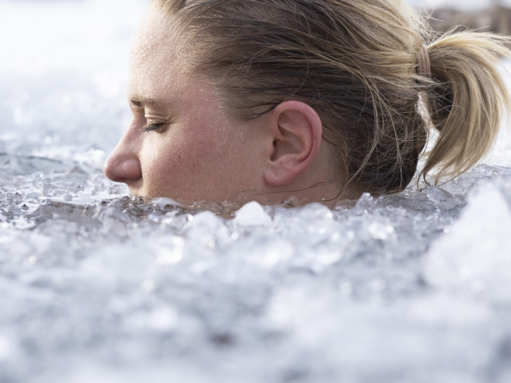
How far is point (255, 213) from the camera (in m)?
1.032
